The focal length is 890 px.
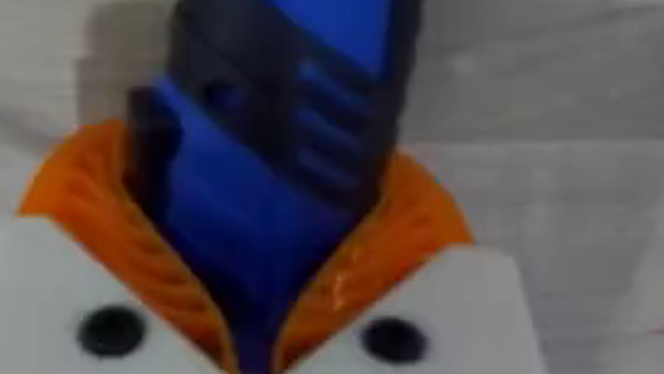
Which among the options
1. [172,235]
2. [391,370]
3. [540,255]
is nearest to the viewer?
[391,370]

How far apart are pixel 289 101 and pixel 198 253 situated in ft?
0.11

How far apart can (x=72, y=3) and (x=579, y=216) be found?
13.2 centimetres

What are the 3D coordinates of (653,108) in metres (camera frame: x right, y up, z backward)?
(0.072, 0.018, -0.212)

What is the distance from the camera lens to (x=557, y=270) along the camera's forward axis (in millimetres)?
238

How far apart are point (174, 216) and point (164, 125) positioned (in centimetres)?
1.8

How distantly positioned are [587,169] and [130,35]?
112 mm

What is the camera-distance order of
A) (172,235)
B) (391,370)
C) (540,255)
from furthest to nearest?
(540,255) > (172,235) > (391,370)

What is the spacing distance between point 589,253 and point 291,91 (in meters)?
0.11

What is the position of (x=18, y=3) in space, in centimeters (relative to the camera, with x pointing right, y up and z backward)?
(-6.6, 3.8, -17.9)

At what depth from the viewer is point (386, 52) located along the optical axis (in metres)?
0.16

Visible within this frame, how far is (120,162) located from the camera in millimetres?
175

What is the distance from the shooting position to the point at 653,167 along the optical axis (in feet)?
0.73

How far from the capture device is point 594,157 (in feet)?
0.72

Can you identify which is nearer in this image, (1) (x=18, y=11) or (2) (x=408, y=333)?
(2) (x=408, y=333)

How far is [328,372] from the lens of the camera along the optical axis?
0.14m

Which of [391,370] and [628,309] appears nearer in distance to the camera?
[391,370]

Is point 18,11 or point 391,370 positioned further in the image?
point 18,11

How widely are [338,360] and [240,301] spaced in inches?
1.30

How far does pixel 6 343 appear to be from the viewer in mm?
143

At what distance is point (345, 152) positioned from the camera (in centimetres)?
16.7

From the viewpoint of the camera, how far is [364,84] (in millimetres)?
164

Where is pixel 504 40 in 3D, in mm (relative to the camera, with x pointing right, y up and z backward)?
(37, 32, -198)
